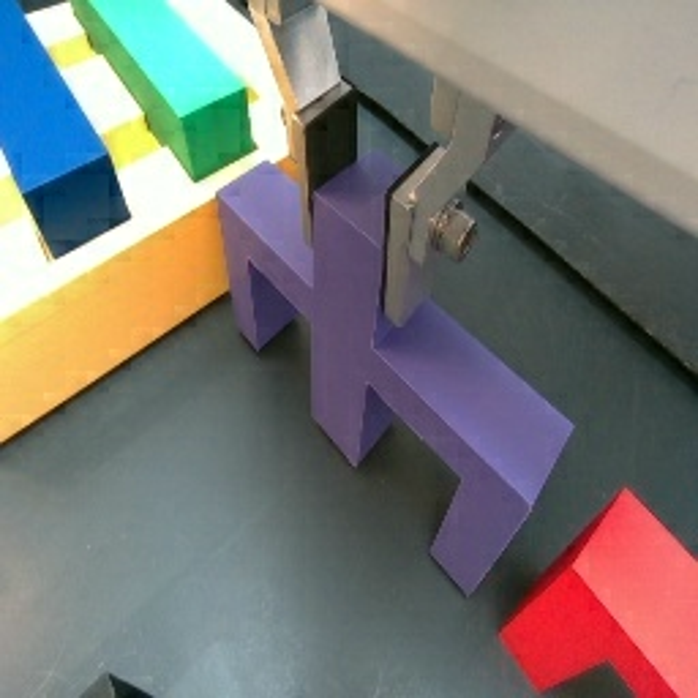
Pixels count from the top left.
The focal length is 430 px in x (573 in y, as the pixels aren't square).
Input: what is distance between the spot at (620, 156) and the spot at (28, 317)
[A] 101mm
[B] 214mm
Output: [B]
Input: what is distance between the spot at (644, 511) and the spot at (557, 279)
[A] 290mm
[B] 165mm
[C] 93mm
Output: [B]
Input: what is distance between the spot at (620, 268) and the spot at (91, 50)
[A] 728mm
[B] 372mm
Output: [B]
